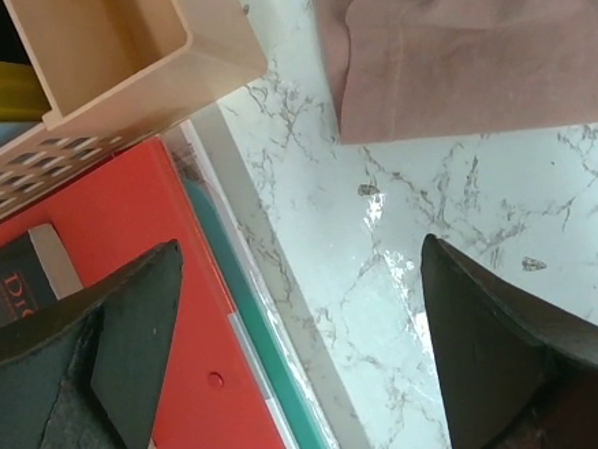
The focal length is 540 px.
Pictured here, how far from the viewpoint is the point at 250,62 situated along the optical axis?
0.245 meters

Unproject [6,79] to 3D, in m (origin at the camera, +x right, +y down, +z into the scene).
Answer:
(-0.111, -0.055, 0.200)

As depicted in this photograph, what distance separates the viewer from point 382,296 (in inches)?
10.77

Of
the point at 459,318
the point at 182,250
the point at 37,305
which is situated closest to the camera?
the point at 459,318

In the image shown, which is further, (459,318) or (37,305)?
(37,305)

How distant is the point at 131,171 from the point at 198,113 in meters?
0.055

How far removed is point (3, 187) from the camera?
0.262 m

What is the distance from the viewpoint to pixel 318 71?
262 mm

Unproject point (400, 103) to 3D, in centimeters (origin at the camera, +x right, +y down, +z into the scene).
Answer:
(4.8, -5.7, 24.8)

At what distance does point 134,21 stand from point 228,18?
69mm

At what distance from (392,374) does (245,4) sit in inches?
8.02

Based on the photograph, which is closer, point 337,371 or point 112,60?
point 112,60

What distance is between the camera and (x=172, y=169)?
9.34 inches

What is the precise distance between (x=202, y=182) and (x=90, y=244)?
0.219 feet

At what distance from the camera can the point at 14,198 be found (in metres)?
0.290

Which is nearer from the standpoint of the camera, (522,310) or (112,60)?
(522,310)

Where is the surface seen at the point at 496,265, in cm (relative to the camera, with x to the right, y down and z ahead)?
(9.5, 1.9, 25.7)

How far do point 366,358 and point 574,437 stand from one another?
219 millimetres

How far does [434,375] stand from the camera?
10.80 inches

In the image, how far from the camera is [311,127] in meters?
0.268

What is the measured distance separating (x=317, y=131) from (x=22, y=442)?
0.710 feet

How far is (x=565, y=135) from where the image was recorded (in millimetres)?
239

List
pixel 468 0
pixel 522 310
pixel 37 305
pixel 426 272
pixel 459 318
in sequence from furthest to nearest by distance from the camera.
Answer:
pixel 37 305, pixel 468 0, pixel 426 272, pixel 459 318, pixel 522 310
